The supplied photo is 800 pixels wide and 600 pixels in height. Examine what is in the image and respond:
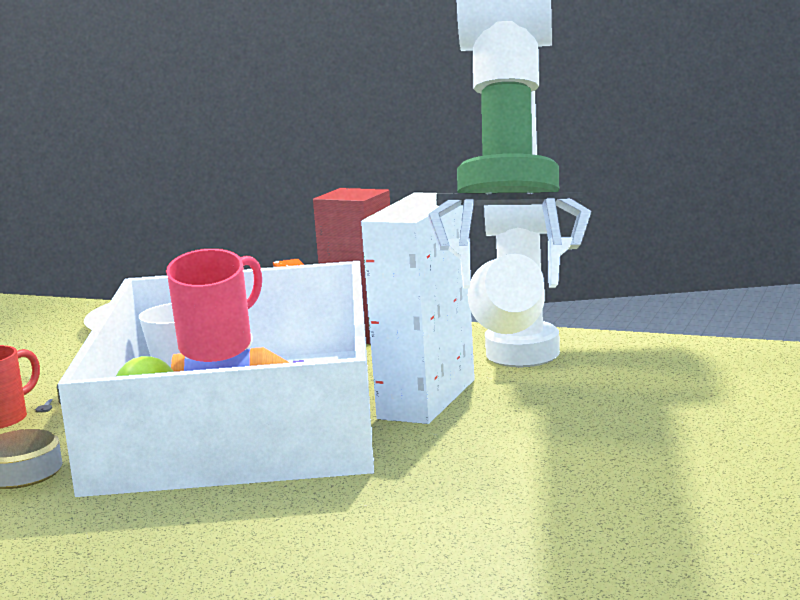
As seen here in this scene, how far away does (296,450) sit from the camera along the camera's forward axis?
1.256 meters

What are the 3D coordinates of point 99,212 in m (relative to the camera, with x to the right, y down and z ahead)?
(-0.987, -0.287, 4.134)

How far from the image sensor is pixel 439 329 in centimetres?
139.7

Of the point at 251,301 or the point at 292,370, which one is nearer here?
the point at 292,370

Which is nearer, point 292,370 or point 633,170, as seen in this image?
point 292,370

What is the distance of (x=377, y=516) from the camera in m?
1.171

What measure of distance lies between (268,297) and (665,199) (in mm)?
2808

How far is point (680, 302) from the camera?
418.0cm

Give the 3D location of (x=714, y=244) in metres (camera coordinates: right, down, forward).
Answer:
(1.061, -0.187, 4.247)

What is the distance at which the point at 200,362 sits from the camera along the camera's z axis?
1438 millimetres

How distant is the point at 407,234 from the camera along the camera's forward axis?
1.328 meters

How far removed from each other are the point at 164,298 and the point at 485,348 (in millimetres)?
417

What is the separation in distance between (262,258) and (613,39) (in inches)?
53.14

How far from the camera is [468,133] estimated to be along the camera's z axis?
161.86 inches

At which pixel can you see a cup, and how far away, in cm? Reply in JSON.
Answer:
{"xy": [507, 294], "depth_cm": 98.1}

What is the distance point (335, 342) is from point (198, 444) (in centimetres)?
41.4

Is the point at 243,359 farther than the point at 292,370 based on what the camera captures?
Yes

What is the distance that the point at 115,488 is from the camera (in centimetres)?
125.8
